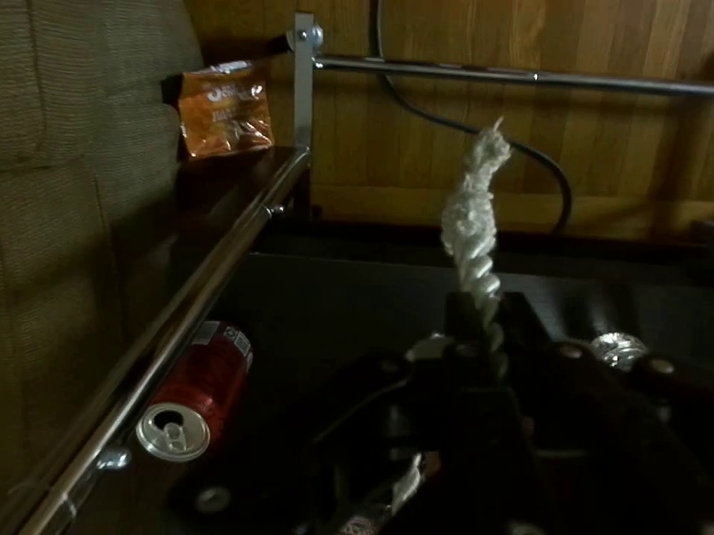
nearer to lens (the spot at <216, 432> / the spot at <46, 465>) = The spot at <46, 465>.
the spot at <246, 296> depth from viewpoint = 49.8cm.
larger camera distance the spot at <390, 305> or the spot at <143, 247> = The spot at <143, 247>.
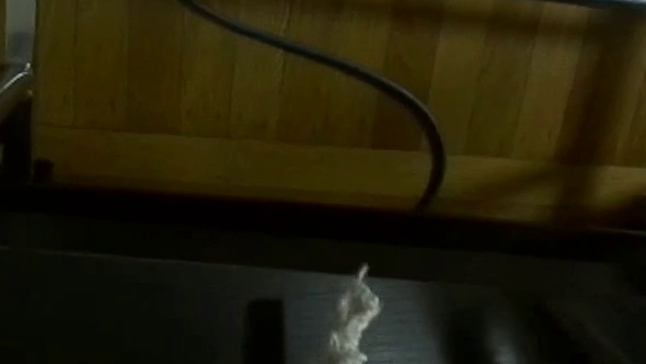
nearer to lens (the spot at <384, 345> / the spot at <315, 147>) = The spot at <384, 345>.
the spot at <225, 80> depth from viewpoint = 81.6cm.
